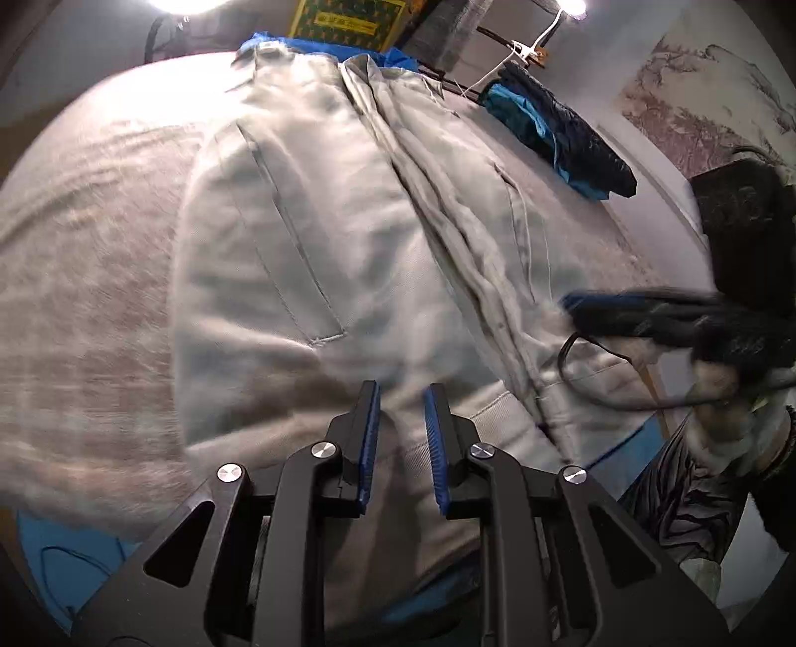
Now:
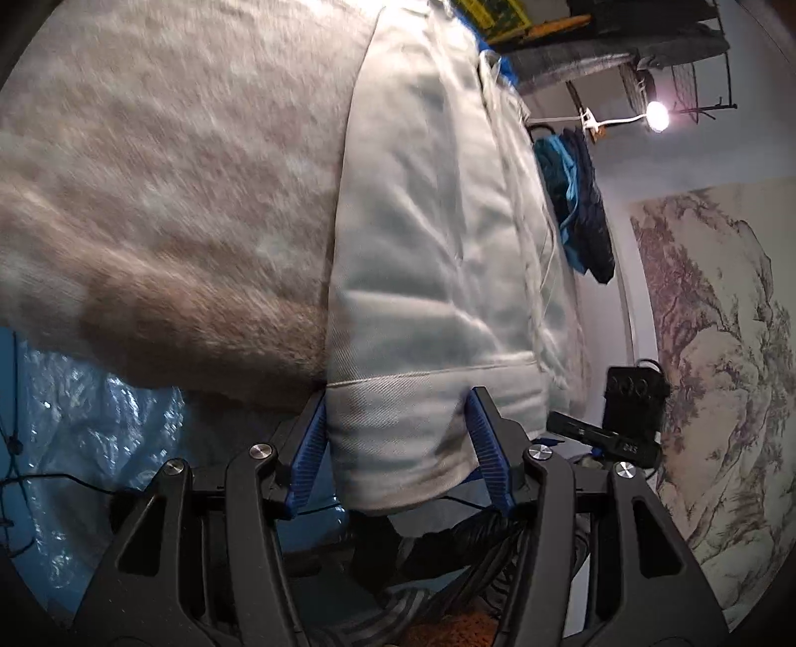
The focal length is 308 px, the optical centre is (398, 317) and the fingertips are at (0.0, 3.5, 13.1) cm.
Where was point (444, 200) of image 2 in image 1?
[283, 280]
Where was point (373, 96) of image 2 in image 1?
[182, 223]
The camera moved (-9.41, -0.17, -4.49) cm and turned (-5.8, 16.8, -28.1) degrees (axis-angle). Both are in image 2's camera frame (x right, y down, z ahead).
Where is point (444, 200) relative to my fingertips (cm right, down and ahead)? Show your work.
Same point in image 1: (283, 280)
Lens distortion: small
With the camera's turn undone = (283, 280) rotated by (5.8, -16.8, 28.1) degrees = (211, 156)
Shift in x = 211 - 444 = -233 px
Pixels from centre = 211 - 398 = -187 px
Depth = (focal length * move right - pixels from centre * move ahead) / shift = (308 * (-9.41) - (-187) * (-4.49)) / (-233) = (-2898.28 - 839.63) / (-233) = -3737.91 / (-233) = 16.0 cm
Right of the camera ~ 2.5 cm
Down from the camera ~ -6.5 cm
From the fingertips = (right, down, depth) - fingertips = (2.5, -6.5, 16.0) - (0.0, 3.5, 13.1) = (2.5, -10.0, 2.9) cm
Would the fingertips close on that exact spot? no
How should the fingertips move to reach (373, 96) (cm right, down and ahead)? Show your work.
Same point in image 1: (182, 223)
Lens distortion: too large to triangulate
Depth ~ 12.8 cm
Right of the camera ~ -1.3 cm
Down from the camera ~ -11.3 cm
From the fingertips = (right, down, depth) - fingertips = (-1.3, -11.3, 12.8) - (0.0, 3.5, 13.1) = (-1.3, -14.8, -0.3) cm
Would the fingertips close on that exact spot? no
